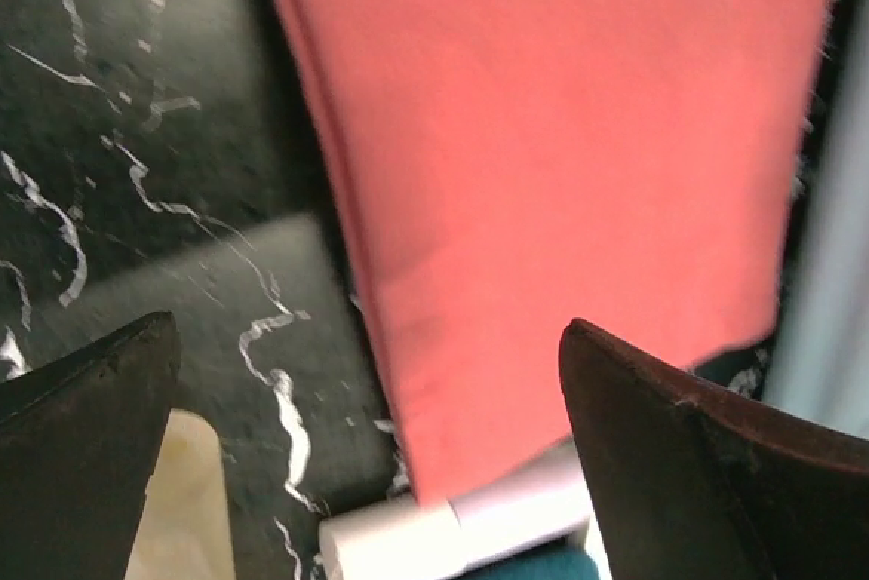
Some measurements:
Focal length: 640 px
What's the along-axis gap between the gripper tips and the pink cloth seen at (552, 39)?
Answer:
2.5 in.
The pink cloth seen at (552, 39) sits on which side of the fingers, left or right?
Answer:
Right.
